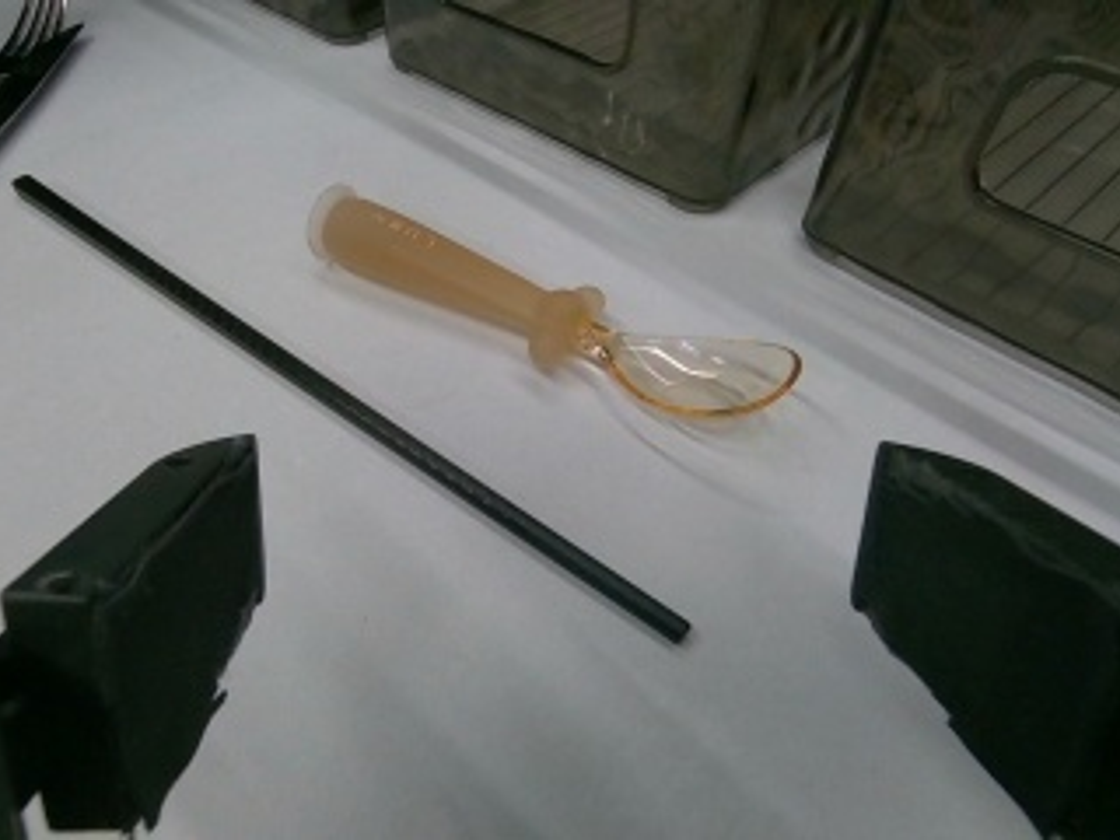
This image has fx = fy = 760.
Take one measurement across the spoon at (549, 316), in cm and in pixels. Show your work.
Physical size ≈ 13.0 cm
Edge pixels: (310, 229), (773, 399)
Size in the image = √((773 − 310)² + (399 − 229)²) = 493 px
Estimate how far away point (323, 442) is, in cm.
17.1
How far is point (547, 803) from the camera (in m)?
0.121
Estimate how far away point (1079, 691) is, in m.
0.063
